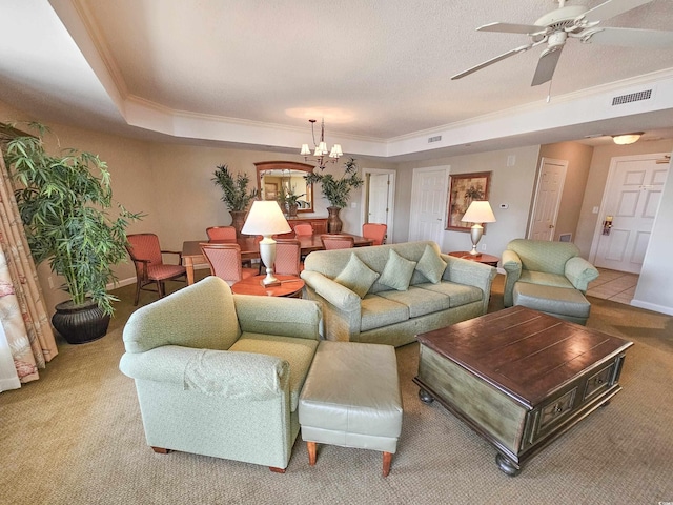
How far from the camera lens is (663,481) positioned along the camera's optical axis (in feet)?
4.54

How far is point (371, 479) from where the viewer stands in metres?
1.38

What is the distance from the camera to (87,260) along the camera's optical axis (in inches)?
94.0

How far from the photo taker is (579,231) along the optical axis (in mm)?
5699

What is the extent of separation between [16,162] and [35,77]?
2.14 feet

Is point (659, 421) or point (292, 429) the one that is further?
point (659, 421)

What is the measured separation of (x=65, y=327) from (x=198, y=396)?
2126 millimetres

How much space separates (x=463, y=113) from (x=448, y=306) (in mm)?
2929

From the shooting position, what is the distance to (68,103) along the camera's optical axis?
2.60 meters

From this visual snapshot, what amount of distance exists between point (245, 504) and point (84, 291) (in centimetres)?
248

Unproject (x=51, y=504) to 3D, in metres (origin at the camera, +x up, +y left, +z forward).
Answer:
(-1.15, 1.30, 1.26)

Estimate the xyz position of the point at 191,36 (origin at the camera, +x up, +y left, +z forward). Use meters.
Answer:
(1.65, 1.10, 2.11)

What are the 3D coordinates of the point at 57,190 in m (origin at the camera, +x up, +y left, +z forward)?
(0.47, 2.15, 2.13)

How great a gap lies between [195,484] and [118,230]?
216 centimetres

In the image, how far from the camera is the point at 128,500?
1.28 m

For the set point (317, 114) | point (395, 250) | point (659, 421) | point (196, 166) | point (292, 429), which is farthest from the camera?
point (196, 166)

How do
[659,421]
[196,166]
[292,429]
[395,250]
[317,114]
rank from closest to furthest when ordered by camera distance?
[292,429] < [659,421] < [395,250] < [317,114] < [196,166]

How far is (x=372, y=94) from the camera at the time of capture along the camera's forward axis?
3.24 meters

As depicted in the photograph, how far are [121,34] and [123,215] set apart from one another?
139 cm

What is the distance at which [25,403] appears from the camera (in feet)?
6.08

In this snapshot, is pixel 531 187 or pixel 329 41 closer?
pixel 329 41

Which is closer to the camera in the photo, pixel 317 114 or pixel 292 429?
pixel 292 429

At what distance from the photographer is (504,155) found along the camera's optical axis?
491 cm
